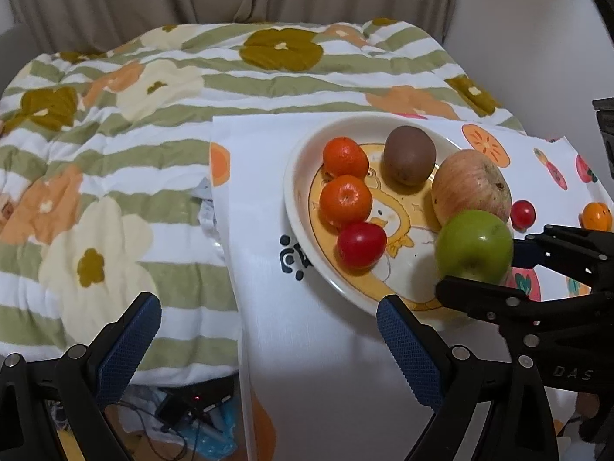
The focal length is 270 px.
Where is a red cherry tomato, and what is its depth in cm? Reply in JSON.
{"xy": [361, 245], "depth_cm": 15.7}
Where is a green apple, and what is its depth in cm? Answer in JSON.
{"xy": [475, 245], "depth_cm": 10.8}
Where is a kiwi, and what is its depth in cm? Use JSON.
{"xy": [409, 154], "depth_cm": 19.3}
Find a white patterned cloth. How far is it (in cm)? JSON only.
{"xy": [316, 367], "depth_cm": 14.3}
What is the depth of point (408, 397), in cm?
12.8
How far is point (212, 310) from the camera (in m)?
0.413
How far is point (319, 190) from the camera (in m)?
0.208
